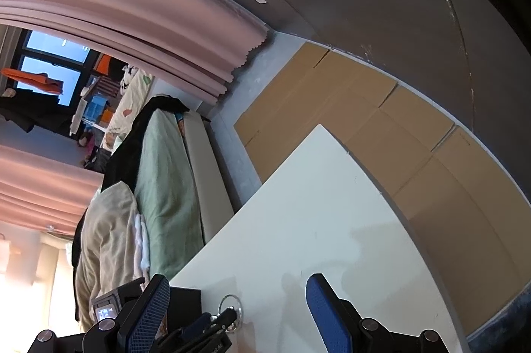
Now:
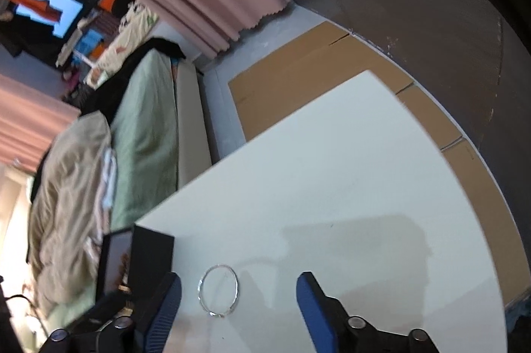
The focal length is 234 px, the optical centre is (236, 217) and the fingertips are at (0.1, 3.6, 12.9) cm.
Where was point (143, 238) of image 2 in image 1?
[176, 295]
